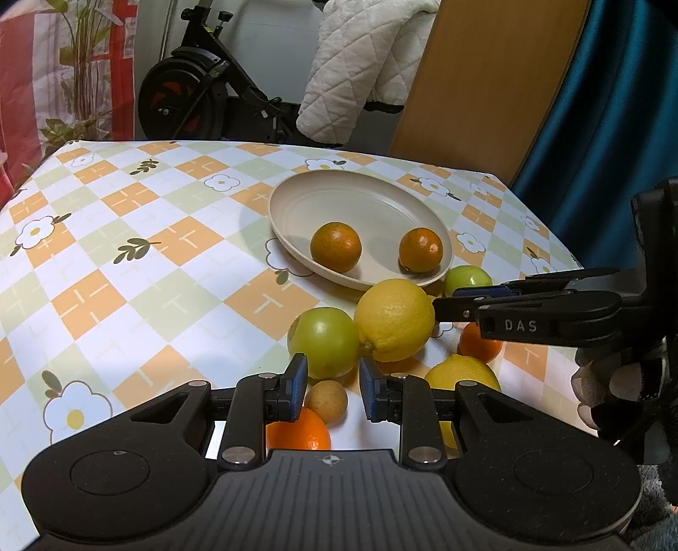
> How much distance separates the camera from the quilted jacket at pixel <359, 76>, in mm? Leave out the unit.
690
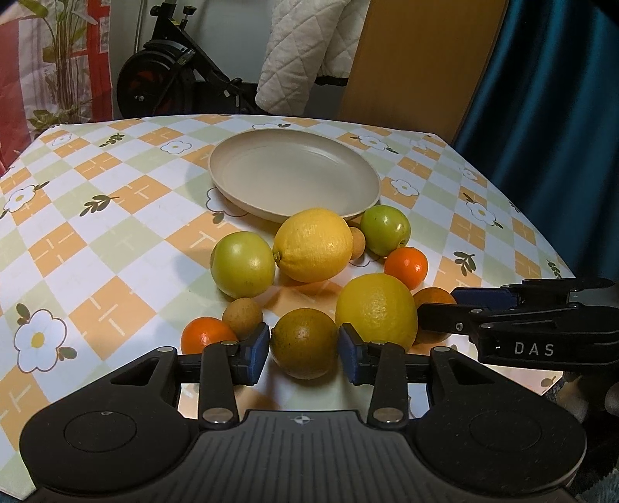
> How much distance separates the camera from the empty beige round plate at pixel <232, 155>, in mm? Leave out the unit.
329
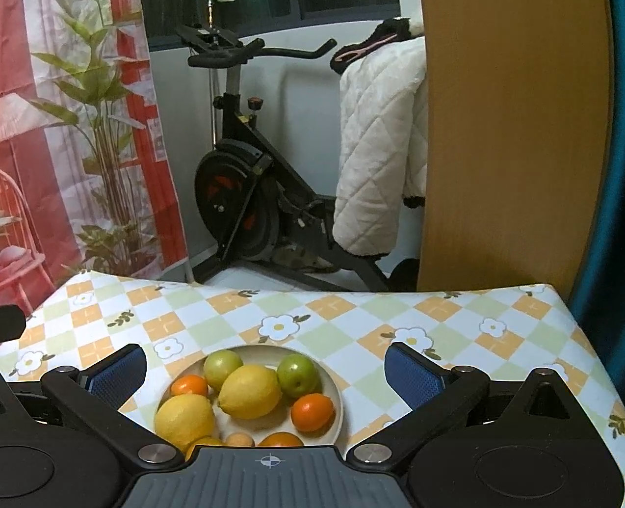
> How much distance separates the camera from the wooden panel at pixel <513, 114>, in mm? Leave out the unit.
476
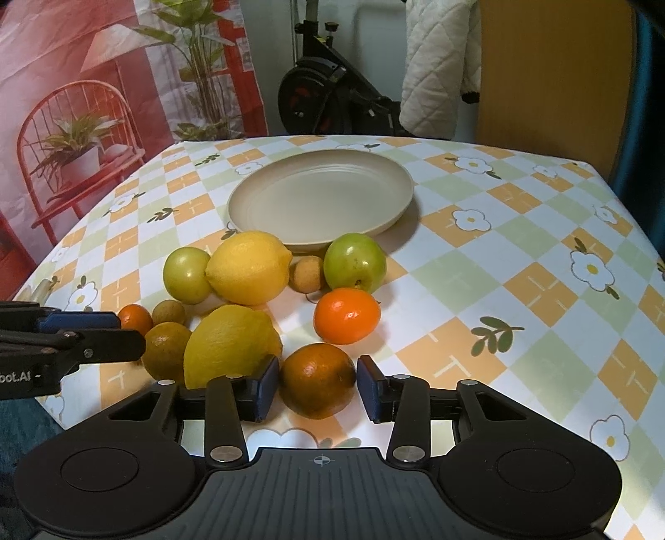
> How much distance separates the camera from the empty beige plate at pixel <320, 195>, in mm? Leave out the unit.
343
